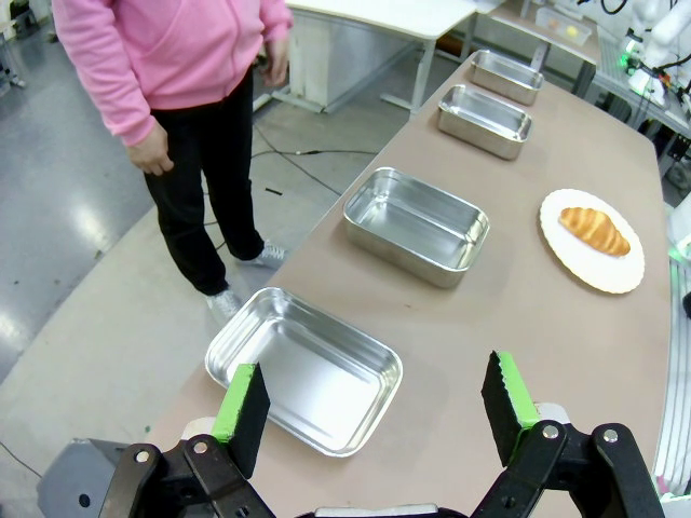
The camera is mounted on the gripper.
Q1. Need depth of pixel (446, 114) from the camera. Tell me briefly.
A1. The distance from the camera to pixel (446, 114) is 67.7 centimetres.

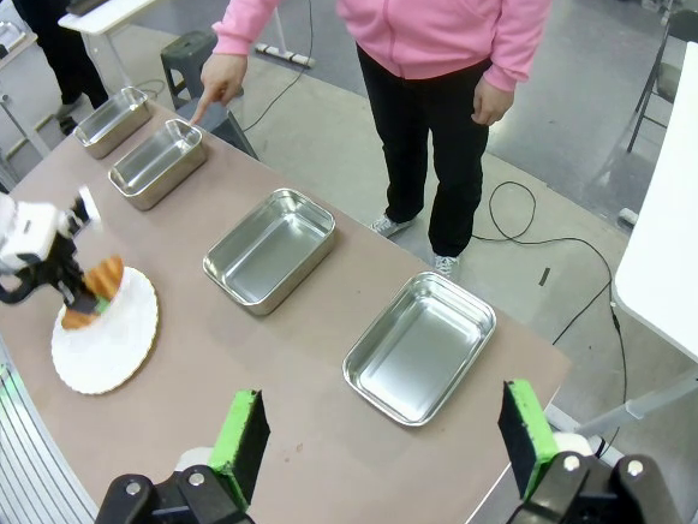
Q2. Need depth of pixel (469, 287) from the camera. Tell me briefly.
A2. The distance from the camera to pixel (469, 287) is 152.2 centimetres.

